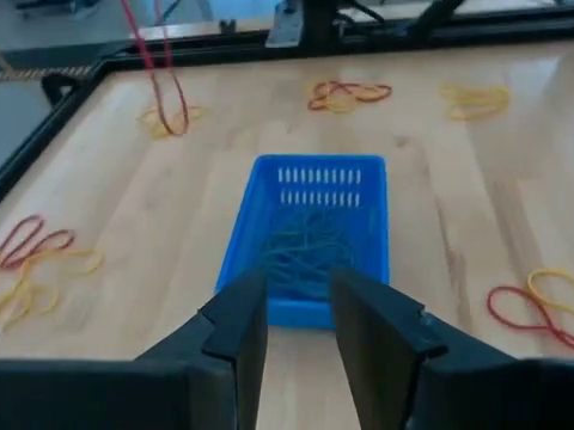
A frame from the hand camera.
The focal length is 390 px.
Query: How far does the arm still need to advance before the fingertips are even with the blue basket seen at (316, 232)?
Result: About 22.7 cm.
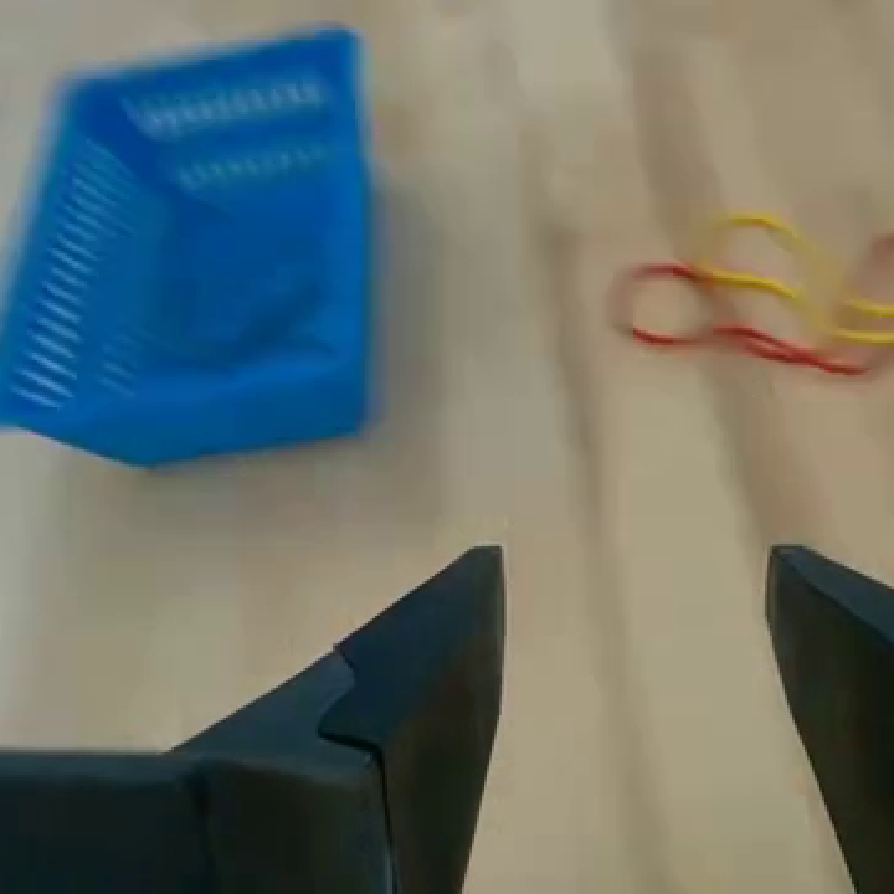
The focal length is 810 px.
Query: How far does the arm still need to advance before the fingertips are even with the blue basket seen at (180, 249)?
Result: About 23.5 cm.
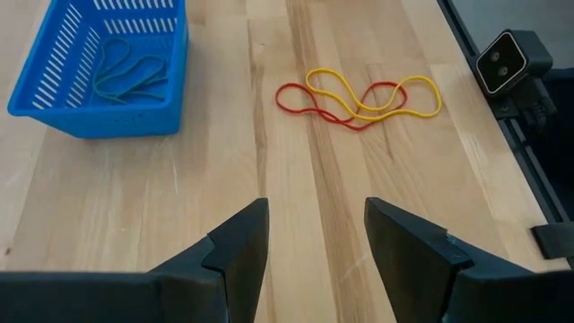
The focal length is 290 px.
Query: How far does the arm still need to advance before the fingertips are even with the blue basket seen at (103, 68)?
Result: About 20.5 cm.
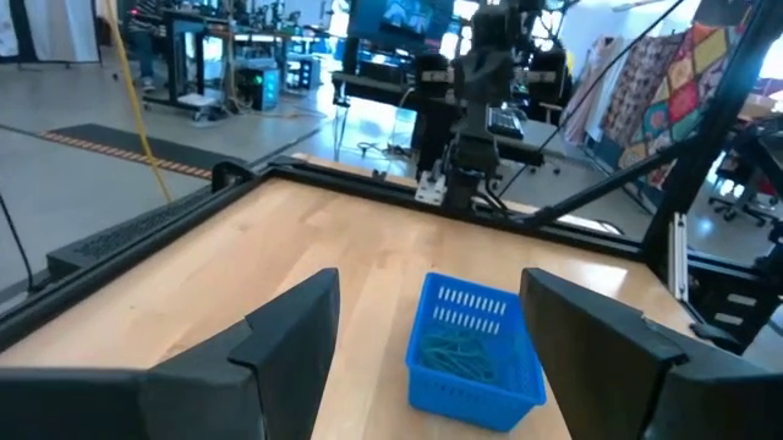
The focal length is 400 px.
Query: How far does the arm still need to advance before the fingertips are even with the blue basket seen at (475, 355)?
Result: About 23.3 cm.
